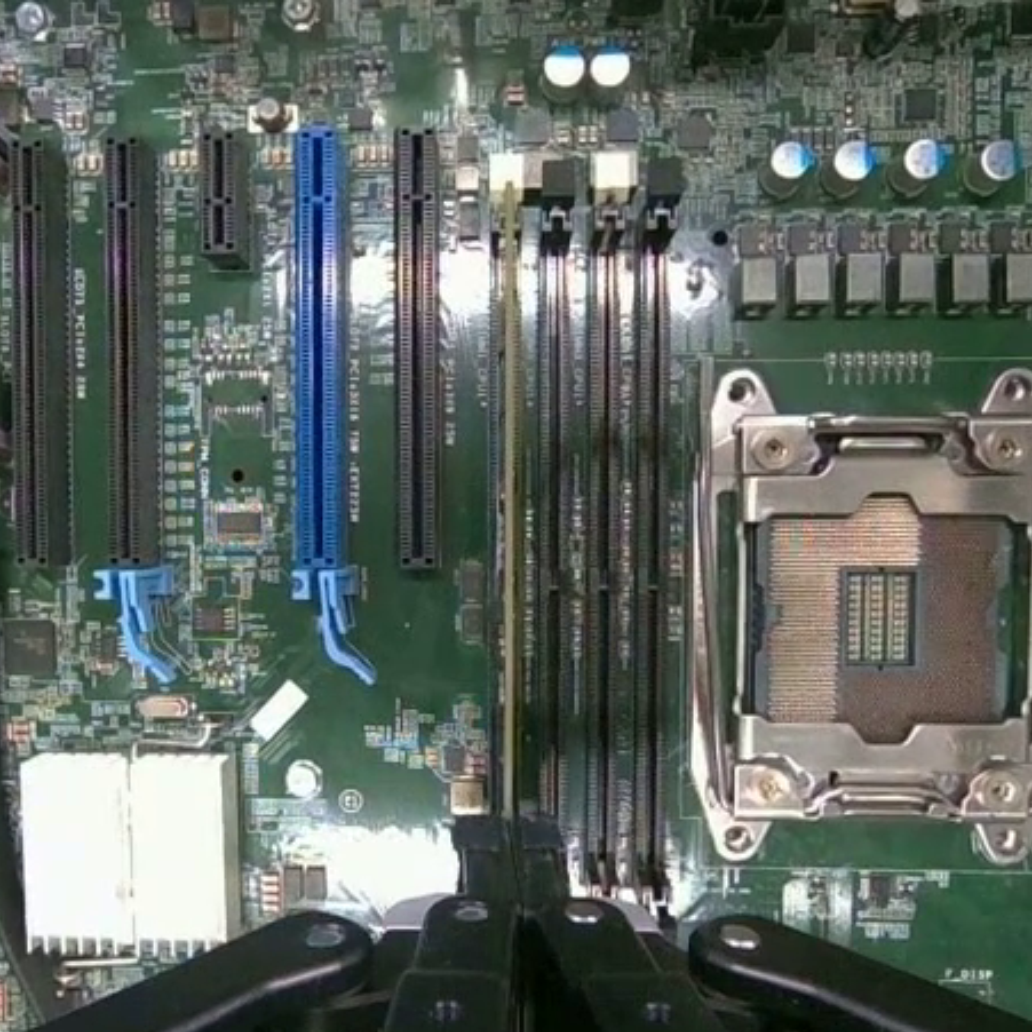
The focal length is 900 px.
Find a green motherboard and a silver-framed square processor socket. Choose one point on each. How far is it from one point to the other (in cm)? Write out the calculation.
Green motherboard: at (243, 415), depth: about 19.4 cm
Silver-framed square processor socket: at (875, 621), depth: about 18.5 cm
Offset across the image: about 13.9 cm
Depth offset = 19.4 - 18.5 = 0.9 cm
Distance = sqrt(offset across the image^2 + depth offset^2) = sqrt(13.9^2 + 0.9^2) = 13.9 cm
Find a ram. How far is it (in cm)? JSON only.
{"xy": [513, 504], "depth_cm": 18.6}
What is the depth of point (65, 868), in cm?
19.0
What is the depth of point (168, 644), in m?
0.197
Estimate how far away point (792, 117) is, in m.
0.186
